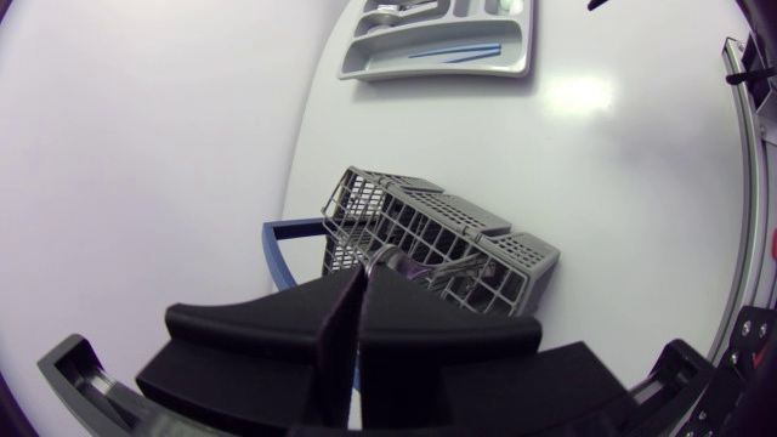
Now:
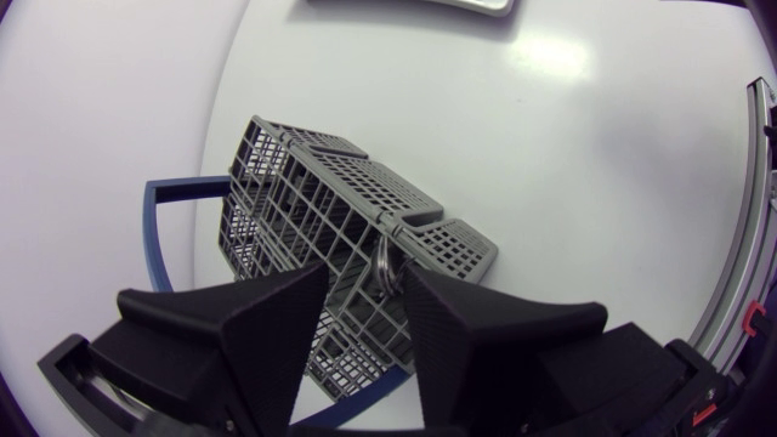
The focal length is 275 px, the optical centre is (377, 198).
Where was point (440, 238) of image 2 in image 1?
[511, 244]
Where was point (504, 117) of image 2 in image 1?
[540, 153]
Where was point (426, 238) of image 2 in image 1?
[500, 244]
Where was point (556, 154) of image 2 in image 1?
[582, 171]
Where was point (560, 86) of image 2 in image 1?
[575, 119]
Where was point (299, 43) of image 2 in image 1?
[367, 119]
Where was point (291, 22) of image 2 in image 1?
[357, 102]
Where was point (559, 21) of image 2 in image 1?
[565, 68]
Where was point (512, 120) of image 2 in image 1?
[546, 154]
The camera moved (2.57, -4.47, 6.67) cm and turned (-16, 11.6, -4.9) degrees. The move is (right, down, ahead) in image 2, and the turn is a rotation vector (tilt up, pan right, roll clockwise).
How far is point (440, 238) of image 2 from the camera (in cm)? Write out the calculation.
Match in image 1: (511, 244)
Lens distortion: too large to triangulate
Depth by eye: about 17.2 cm
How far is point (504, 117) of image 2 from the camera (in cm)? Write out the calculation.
Match in image 1: (540, 153)
Lens distortion: too large to triangulate
Depth by eye: about 21.3 cm
